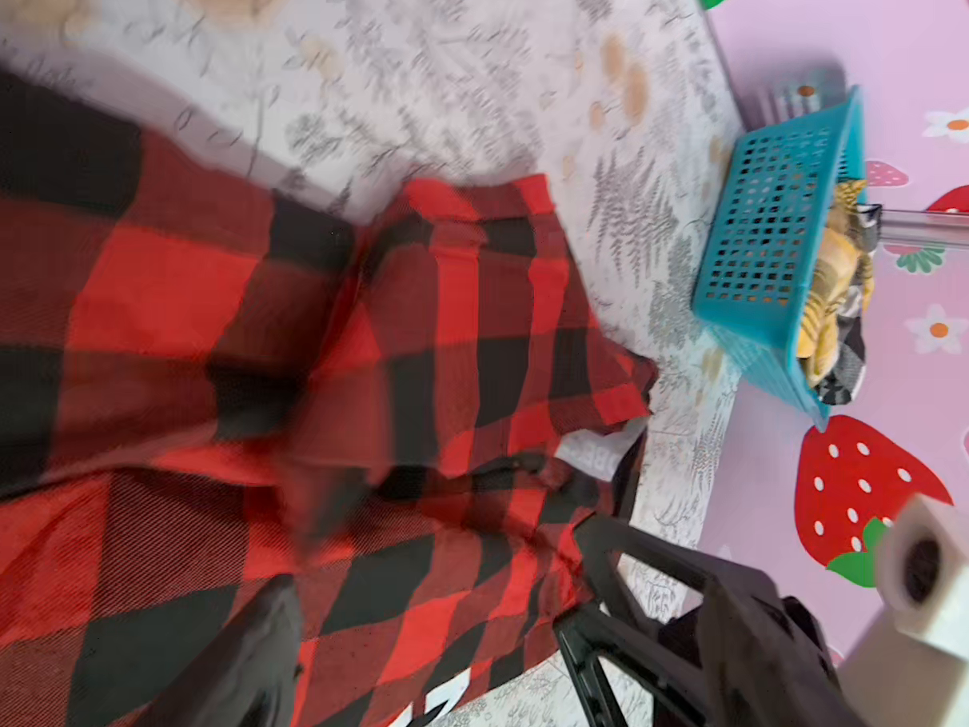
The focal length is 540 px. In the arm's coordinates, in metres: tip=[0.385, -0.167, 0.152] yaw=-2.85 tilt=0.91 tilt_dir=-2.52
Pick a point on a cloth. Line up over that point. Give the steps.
Cloth: pixel (53, 316)
Spot straight below the gripper: (192, 408)
Gap right in the picture ≈ -0.031 m
Gap up in the picture ≈ 0.035 m
Picture right, in the arm's axes = (cos(yaw), sin(yaw)) = (cos(-2.85), sin(-2.85)) = (-0.958, -0.287)
Picture up, in the arm's axes = (-sin(yaw), cos(yaw)) = (0.287, -0.958)
Move = gap right × picture right + gap up × picture up = -0.031 × (-0.958, -0.287) + 0.035 × (0.287, -0.958) = (0.040, -0.025) m
Target = tip + move = (0.385, -0.167) + (0.040, -0.025) = (0.425, -0.192) m
Distance to move = √(0.040² + (-0.025)²) = 0.047 m
Lined up before moving (within 0.02 m)? 0.047 ≥ 0.02, so no
